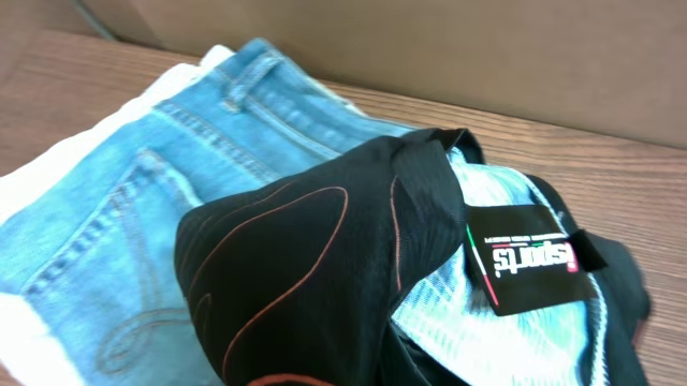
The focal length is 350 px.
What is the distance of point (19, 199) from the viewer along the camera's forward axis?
0.776ft

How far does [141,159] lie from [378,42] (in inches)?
7.73

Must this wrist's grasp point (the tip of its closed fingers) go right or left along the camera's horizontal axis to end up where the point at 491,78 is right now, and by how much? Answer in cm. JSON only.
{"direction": "right", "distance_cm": 12.4}

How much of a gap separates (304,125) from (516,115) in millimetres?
218

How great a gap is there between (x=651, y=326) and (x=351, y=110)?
0.936 feet

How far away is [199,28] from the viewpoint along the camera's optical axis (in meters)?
0.320

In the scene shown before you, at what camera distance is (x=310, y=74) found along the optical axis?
343mm

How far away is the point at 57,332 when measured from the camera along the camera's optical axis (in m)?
0.187

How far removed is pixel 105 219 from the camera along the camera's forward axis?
201mm

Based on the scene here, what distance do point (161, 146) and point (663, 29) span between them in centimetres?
32.3

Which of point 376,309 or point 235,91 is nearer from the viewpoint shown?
point 376,309

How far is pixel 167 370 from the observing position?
18.1cm

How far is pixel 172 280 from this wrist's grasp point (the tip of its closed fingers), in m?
0.141

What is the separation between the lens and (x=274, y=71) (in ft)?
0.750

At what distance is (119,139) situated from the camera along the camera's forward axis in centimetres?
21.2

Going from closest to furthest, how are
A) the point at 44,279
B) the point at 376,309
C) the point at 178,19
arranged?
the point at 376,309
the point at 44,279
the point at 178,19

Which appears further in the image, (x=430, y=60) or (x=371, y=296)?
(x=430, y=60)

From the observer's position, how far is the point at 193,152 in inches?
8.67

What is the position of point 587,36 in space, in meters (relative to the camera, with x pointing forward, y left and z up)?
(0.235, -0.165, 0.107)

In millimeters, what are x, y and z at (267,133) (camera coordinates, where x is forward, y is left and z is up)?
(228, 50, 40)

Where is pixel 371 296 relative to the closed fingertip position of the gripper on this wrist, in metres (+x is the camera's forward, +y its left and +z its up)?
(-0.011, -0.008, 0.009)

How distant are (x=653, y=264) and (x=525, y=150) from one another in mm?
137

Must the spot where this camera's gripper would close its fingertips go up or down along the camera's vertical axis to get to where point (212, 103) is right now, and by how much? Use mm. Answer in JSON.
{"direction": "up", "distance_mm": 93}

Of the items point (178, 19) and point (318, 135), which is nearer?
point (318, 135)

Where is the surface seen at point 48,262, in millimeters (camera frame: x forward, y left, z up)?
(186, 160, -37)

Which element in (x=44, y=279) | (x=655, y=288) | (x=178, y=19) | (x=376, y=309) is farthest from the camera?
(x=178, y=19)

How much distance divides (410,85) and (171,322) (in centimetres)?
26.9
